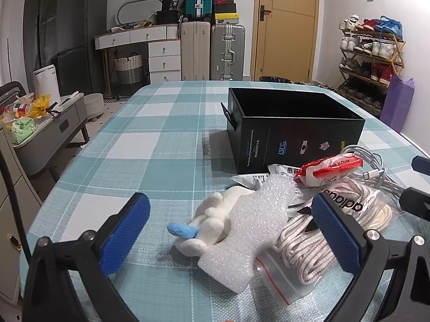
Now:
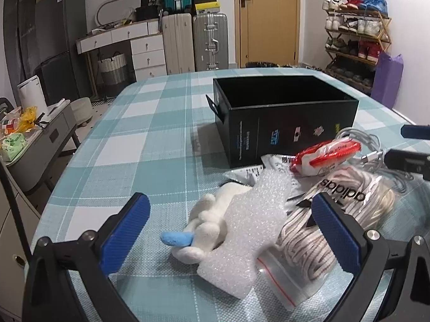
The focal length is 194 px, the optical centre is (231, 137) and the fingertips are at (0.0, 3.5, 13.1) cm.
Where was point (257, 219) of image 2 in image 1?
[260, 218]
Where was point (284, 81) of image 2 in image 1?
[296, 96]
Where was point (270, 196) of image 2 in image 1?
[273, 199]
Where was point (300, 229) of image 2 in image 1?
[298, 233]
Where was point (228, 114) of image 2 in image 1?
[241, 122]
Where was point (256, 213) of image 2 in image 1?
[259, 213]
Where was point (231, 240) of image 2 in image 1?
[234, 236]
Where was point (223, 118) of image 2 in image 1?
[235, 126]
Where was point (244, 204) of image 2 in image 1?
[249, 204]
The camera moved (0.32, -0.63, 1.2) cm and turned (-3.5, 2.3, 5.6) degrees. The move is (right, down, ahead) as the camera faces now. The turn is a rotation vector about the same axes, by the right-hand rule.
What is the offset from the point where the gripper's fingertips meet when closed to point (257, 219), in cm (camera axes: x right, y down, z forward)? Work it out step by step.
Same point in image 1: (260, 218)
Lens distortion: small
Corrected for the turn = (260, 218) rotated by (3.5, -2.3, -5.6) degrees = (258, 201)
Shift in y = 201 - 219 = -18 px
Pixels from centre = 201 - 137 = 64 px
Depth = (focal length * move down - pixels from centre * move ahead) / shift = (194 * (-0.63) - 64 * 1.2) / (-18) = (-122.22 - 76.8) / (-18) = -199.02 / (-18) = 11.1 cm
Right of the camera: about 1.6 cm
Down from the camera: about 5.0 cm
From the fingertips = (right, down, depth) - fingertips = (1.6, 5.0, 11.1) - (0.0, 3.5, 13.1) = (1.6, 1.5, -2.0) cm
Is that point where the fingertips would close? yes
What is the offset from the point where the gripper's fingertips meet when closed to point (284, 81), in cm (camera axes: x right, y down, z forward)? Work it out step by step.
Same point in image 1: (296, 96)
Lens distortion: small
Corrected for the turn = (296, 96) rotated by (3.5, -2.3, -5.6) degrees = (284, 78)
Shift in y = 78 - 81 = -3 px, too small to triangulate
Estimated depth: about 29.8 cm
Right of the camera: about 8.7 cm
Down from the camera: about -9.3 cm
From the fingertips = (right, down, depth) - fingertips = (8.7, -9.3, 29.8) - (0.0, 3.5, 13.1) = (8.7, -12.8, 16.7) cm
Is that point where the fingertips would close? no
